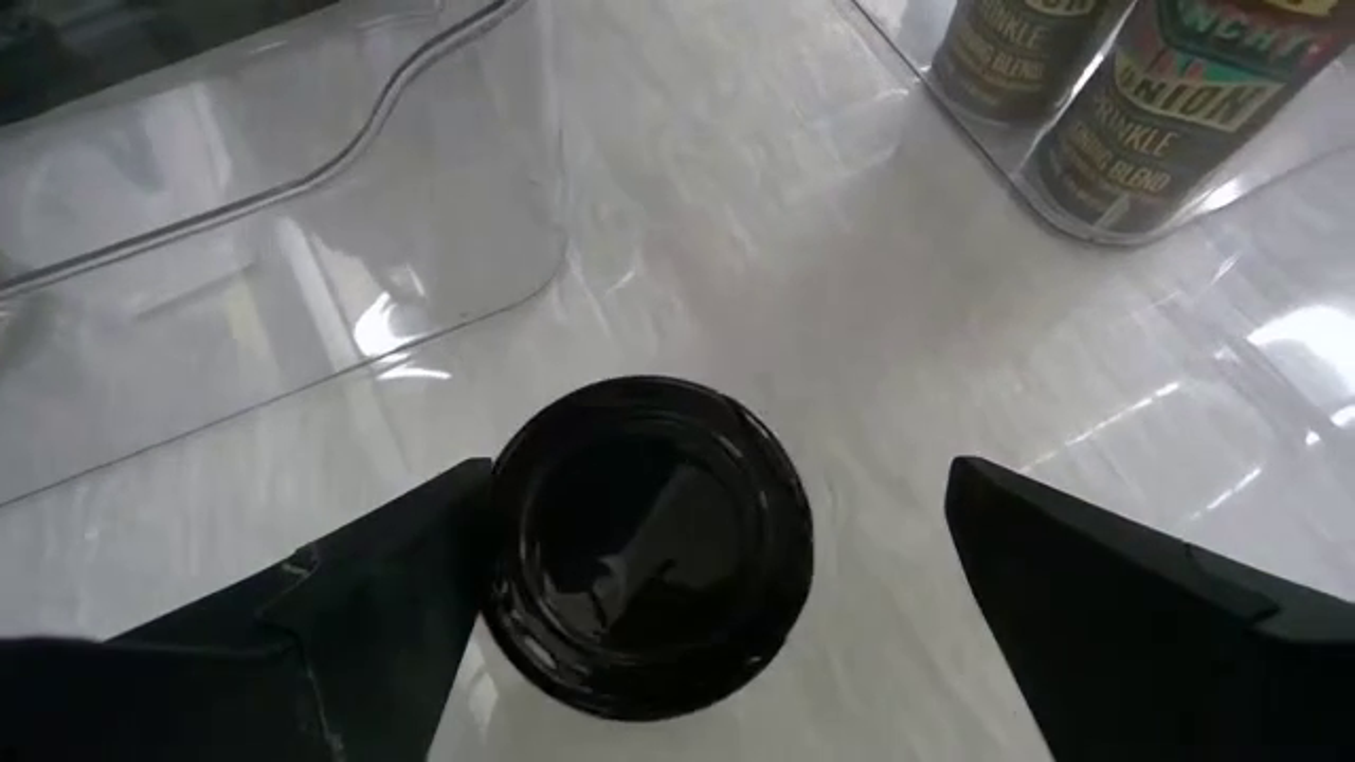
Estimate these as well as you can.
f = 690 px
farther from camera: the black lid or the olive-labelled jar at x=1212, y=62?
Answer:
The olive-labelled jar.
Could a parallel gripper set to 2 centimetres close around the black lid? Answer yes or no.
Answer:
No.
